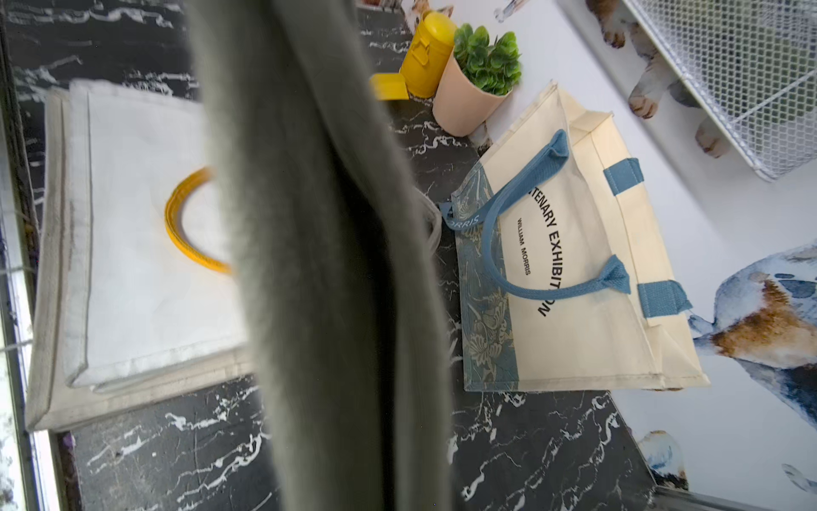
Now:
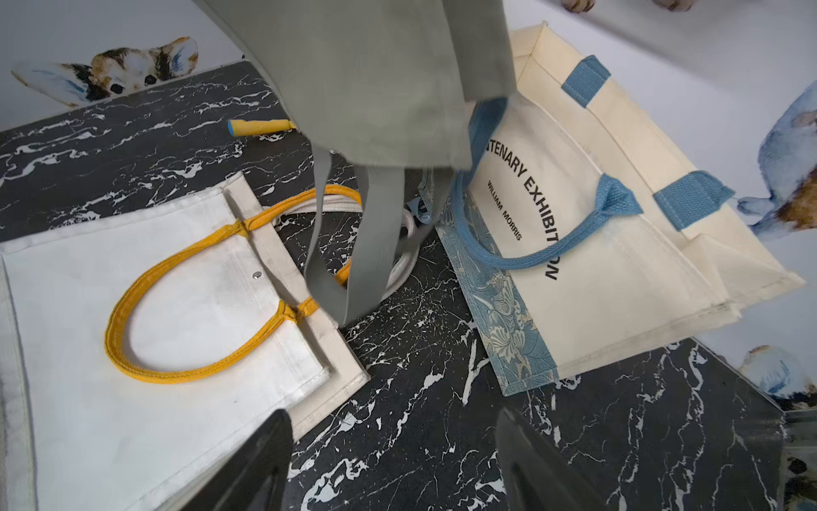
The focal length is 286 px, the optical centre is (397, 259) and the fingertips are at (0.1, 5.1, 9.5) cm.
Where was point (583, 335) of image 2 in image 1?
[549, 363]
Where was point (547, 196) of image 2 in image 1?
[563, 251]
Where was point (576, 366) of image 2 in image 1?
[535, 385]
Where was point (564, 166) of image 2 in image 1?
[587, 236]
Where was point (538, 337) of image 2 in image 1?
[512, 354]
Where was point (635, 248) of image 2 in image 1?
[614, 315]
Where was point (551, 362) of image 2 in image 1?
[515, 376]
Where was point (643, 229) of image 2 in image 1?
[625, 305]
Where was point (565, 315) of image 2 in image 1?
[541, 345]
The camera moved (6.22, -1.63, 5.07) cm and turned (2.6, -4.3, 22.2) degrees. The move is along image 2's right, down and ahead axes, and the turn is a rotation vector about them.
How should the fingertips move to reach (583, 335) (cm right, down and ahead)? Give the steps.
Same point in image 1: (549, 363)
Lens distortion: small, but non-square pixels can throw off triangulation
Estimated depth: about 25.2 cm
Right of the camera: about 16.5 cm
Down from the camera: about 6.2 cm
Offset = (right, down, depth) - fingertips = (16.5, 6.2, 25.2) - (0.1, 5.1, 9.5) = (16.4, 1.1, 15.7) cm
Is that point where the fingertips would close? no
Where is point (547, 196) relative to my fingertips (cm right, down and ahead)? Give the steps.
Same point in image 1: (563, 251)
Lens distortion: small
Corrected for the turn = (563, 251) rotated by (-2.6, 4.3, -22.2) degrees = (578, 195)
Shift in x = 578 - 547 = 31 px
Pixels from centre = 578 - 397 = 181 px
Depth = (focal length * move right - pixels from centre * move ahead) / shift = (286 * 6.22 - 181 * 5.07) / 31 = (1778.92 - 917.67) / 31 = 861.25 / 31 = 27.8 cm
Right of the camera: about 14.6 cm
Down from the camera: about -5.7 cm
Offset = (right, down, depth) - fingertips = (14.6, -5.7, 27.8) - (0.1, 5.1, 9.5) = (14.5, -10.8, 18.3) cm
Is that point where the fingertips would close? no
